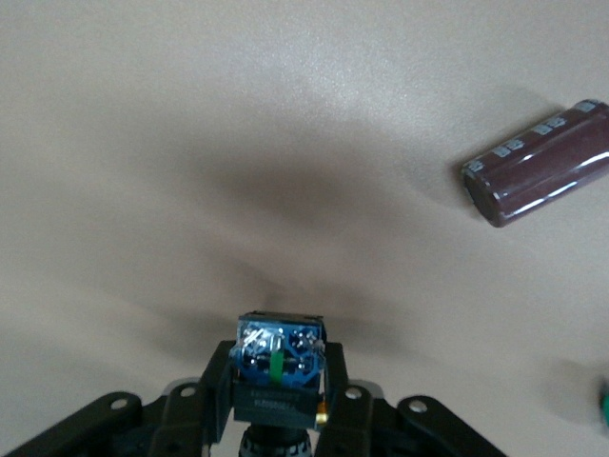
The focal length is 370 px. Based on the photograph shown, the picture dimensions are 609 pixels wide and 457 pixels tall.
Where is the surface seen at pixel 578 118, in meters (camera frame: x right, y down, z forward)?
(0.100, -0.041, 0.135)

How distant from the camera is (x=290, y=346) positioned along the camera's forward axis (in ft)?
0.450

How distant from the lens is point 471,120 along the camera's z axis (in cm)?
15.7

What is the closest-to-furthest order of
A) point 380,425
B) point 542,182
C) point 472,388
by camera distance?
point 380,425, point 542,182, point 472,388

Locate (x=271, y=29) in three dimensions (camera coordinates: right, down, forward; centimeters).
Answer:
(-1.5, -8.3, 15.2)

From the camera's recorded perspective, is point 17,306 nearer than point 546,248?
No

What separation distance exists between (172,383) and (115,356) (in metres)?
0.034

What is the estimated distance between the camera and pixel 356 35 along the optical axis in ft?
0.495

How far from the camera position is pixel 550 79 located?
0.495 ft

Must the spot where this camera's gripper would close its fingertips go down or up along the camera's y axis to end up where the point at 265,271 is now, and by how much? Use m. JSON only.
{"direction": "up", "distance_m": 0.039}

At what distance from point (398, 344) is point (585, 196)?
11.0 centimetres

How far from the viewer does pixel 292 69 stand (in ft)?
0.511

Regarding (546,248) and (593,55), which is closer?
(593,55)

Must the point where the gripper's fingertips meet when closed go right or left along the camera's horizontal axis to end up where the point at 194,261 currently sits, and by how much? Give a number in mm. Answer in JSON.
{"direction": "left", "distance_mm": 45}

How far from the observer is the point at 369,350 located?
0.621 ft

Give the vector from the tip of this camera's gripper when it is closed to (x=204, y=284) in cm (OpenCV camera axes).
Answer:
(-4.1, -3.3, 2.1)

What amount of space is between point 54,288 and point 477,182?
0.209 meters

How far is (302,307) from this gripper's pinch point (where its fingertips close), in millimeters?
31

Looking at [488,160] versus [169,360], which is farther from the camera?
[169,360]

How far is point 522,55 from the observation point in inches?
5.87

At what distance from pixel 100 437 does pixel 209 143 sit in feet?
0.385

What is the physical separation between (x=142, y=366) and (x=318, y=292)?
107mm

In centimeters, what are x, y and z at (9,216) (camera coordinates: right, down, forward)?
(-14.7, -0.7, 18.1)

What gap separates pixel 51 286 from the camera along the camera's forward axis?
0.190m

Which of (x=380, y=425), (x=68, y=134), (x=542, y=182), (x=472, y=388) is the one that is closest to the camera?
(x=380, y=425)

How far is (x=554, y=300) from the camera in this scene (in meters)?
0.177

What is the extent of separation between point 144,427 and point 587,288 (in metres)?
0.196
